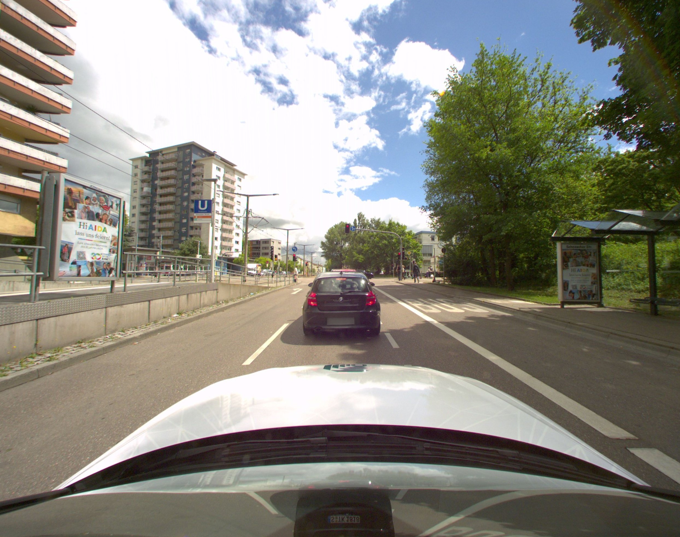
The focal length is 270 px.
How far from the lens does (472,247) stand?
72.0 ft

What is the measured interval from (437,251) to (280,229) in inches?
1437

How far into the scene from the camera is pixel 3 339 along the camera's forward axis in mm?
3860

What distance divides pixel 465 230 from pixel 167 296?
50.3ft

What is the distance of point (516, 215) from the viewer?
12.7 m

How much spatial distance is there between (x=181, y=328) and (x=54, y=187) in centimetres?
375

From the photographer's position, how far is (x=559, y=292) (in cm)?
904

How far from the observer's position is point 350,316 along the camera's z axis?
5.38 metres

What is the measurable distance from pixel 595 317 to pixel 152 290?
11511 mm

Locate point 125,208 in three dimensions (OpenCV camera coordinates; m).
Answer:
(-4.91, -1.36, 6.07)

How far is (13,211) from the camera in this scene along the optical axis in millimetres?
22691

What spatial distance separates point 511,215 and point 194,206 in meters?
14.2

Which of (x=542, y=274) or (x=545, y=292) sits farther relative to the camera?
(x=542, y=274)

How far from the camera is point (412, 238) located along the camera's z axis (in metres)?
56.2

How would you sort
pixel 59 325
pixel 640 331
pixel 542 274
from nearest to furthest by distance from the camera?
pixel 59 325 < pixel 640 331 < pixel 542 274

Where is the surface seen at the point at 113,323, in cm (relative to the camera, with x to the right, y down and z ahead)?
(-478, 115, 566)

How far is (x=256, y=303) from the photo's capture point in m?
11.4

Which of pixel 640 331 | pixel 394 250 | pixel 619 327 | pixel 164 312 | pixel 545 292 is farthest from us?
pixel 394 250

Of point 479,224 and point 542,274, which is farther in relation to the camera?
point 542,274

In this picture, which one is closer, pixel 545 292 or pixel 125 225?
pixel 125 225

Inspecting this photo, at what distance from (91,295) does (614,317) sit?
12344 millimetres

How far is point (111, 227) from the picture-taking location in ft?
18.6

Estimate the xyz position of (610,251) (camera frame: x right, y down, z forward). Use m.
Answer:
(14.80, -0.94, 14.38)
